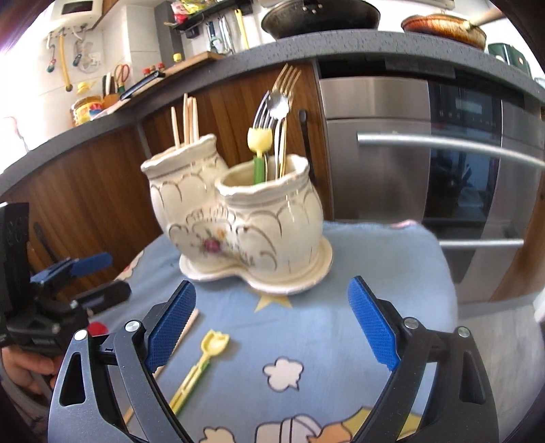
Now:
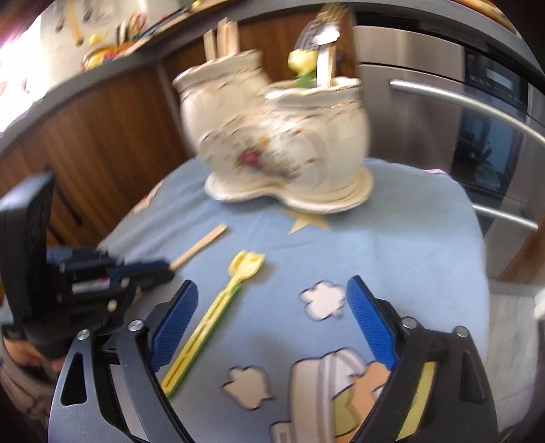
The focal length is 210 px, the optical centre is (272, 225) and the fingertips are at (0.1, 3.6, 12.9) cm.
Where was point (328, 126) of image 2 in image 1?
[277, 219]
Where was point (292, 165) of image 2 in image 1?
[247, 255]
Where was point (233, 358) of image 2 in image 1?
[206, 420]
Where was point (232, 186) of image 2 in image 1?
[201, 267]
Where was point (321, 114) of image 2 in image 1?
[268, 209]
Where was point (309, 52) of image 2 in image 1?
[265, 129]
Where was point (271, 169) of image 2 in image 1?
[233, 256]
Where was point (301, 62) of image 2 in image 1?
[257, 143]
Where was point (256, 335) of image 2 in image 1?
[225, 402]
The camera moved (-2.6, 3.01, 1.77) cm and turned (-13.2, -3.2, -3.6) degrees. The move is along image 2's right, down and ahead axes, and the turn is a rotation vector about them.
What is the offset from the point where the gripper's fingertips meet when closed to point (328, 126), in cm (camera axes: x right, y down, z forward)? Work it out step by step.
Match in image 1: (277, 219)
Lens distortion: too large to triangulate
Depth by eye ≈ 13.0 cm
Right of the camera ≈ 3.8 cm
Down from the camera ≈ -6.8 cm
From the fingertips = (right, down, depth) − fingertips = (3.8, -6.8, 13.0) − (0.1, 3.6, 12.9) = (3.7, -10.4, 0.1) cm
Between the fingers? no
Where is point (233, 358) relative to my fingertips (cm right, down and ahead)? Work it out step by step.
Match in image 1: (206, 420)
Lens distortion: too large to triangulate
Depth by eye ≈ 11.8 cm
Right of the camera ≈ -2.7 cm
Down from the camera ≈ 8.9 cm
From the fingertips = (right, down, depth) − fingertips = (-2.7, 8.9, 11.8) − (0.1, 3.6, 12.9) = (-2.8, 5.3, -1.1) cm
Between the fingers? no
